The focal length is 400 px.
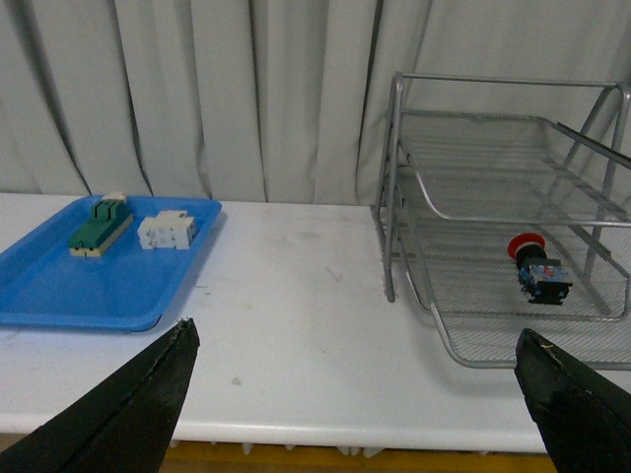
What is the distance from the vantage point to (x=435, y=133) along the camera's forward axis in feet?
2.16

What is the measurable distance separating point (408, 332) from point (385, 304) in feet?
0.18

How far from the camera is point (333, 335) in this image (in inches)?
18.28

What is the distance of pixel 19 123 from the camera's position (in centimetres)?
66.9

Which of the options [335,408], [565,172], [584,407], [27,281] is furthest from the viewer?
[565,172]

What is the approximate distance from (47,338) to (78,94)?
1.351 feet

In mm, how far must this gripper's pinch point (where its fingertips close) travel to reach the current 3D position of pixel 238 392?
329

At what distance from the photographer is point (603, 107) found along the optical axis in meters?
0.55

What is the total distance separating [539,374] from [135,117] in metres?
0.72

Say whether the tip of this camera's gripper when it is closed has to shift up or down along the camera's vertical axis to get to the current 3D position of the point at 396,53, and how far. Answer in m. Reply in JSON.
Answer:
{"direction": "up", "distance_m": 0.304}

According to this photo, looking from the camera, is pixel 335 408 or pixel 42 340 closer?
pixel 335 408

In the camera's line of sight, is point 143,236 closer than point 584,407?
No

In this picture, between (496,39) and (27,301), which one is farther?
(496,39)

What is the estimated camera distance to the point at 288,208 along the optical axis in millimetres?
747

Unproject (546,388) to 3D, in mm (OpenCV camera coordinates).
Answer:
(51, 32, 86)

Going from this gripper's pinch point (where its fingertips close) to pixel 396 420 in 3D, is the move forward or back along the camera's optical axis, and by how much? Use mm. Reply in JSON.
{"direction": "forward", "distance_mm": 270}

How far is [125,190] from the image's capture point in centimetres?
74.4

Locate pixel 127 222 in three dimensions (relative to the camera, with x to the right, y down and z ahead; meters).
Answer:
(-0.319, -0.035, 0.666)

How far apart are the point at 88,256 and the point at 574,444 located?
645 mm

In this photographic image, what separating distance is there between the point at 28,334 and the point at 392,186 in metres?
0.48

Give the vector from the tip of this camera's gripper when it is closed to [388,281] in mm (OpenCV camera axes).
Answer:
(91, 31, 432)

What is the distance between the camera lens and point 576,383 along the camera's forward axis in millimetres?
78

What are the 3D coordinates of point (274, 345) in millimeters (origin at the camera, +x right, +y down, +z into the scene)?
(-46, 117, 449)

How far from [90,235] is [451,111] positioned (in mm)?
599

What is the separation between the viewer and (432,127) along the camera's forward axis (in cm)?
65.3

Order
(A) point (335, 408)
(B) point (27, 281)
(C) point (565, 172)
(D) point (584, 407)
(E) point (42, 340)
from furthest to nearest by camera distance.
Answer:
(C) point (565, 172) → (B) point (27, 281) → (E) point (42, 340) → (A) point (335, 408) → (D) point (584, 407)

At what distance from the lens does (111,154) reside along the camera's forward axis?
27.54 inches
